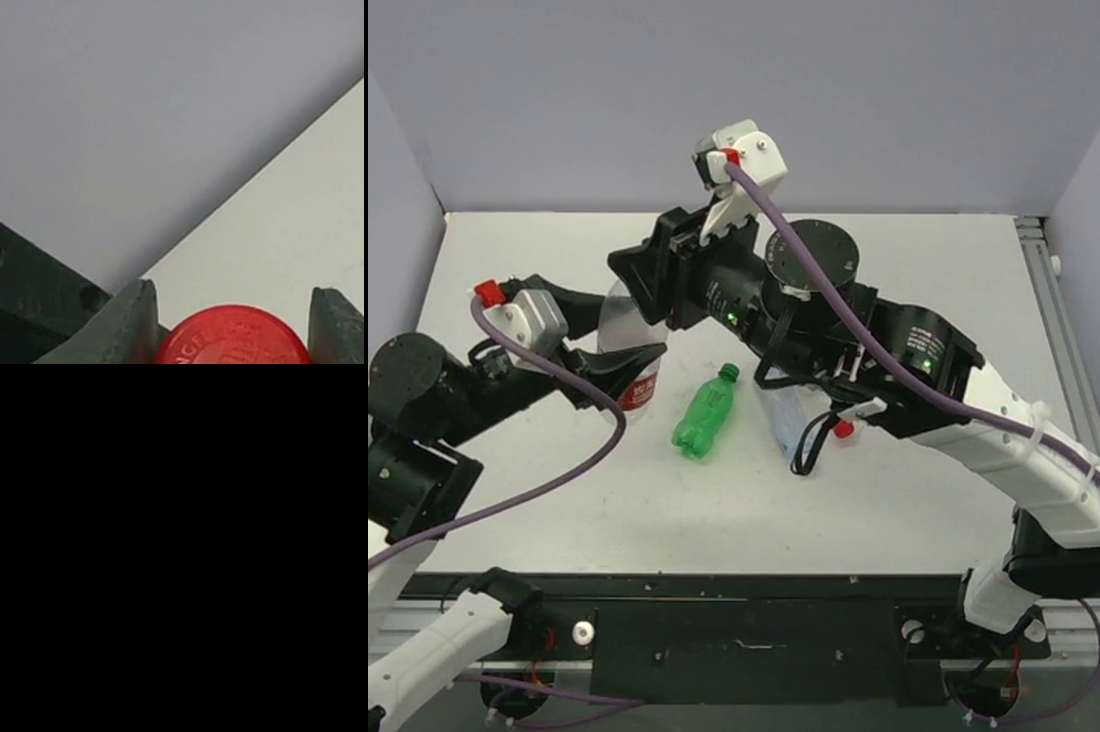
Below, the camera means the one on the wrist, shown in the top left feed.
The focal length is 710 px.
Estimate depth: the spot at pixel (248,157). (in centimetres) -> It's about 88 centimetres away.
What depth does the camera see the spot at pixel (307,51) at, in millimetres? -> It's roughly 862 millimetres from the lens.
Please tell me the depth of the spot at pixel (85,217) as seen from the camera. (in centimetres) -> It's about 76 centimetres away.
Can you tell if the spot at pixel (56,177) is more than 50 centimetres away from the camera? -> Yes
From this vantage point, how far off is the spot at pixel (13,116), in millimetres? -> Maybe 656 millimetres.
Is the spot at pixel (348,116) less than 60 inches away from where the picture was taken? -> Yes
